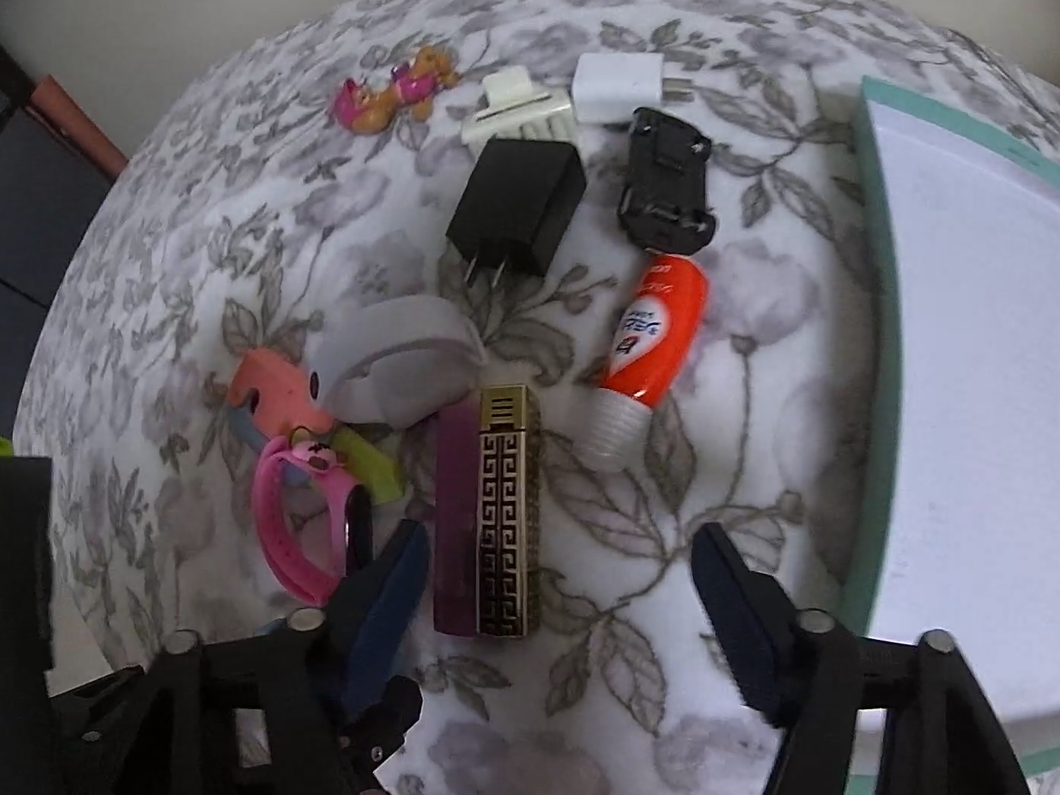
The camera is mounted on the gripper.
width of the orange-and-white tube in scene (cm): 2.1
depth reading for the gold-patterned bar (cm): 13.2
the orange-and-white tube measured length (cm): 7.6
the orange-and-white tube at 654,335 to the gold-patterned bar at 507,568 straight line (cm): 8.4
